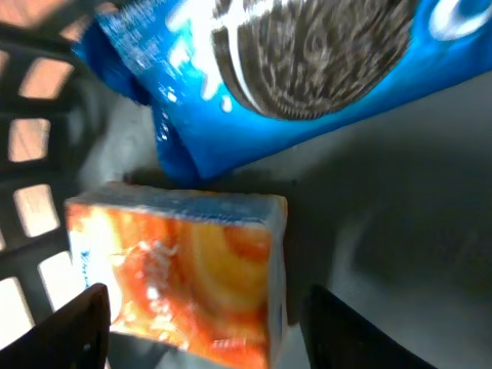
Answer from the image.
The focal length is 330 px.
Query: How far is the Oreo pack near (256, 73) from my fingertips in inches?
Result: 2.5
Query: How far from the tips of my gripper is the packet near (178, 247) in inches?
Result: 0.7
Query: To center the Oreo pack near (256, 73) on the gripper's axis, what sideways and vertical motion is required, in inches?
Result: right: 0.5 / up: 2.4
